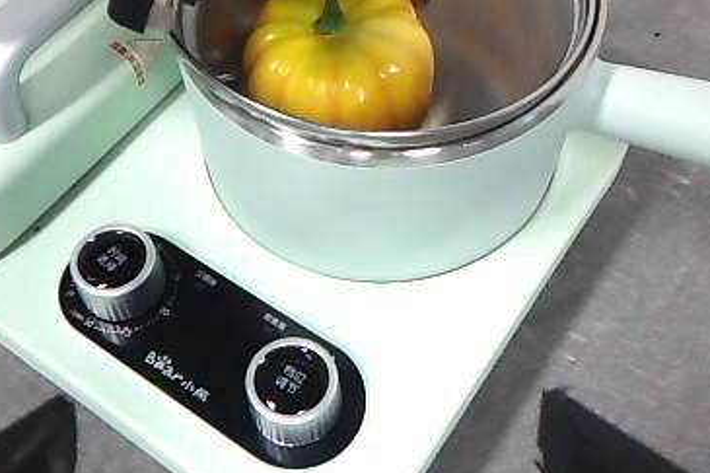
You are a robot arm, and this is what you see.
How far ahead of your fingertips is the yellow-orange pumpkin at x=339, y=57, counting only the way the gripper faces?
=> 24.3 cm along the approach axis.
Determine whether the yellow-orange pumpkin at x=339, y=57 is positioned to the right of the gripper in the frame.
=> Yes
